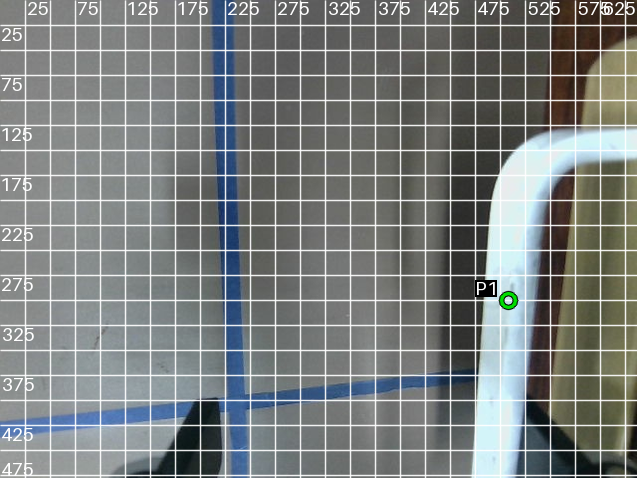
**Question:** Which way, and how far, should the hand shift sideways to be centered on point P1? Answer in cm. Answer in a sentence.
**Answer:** Centering the tool tip on point P1 calls for a sideways translation of 4.0 cm right.

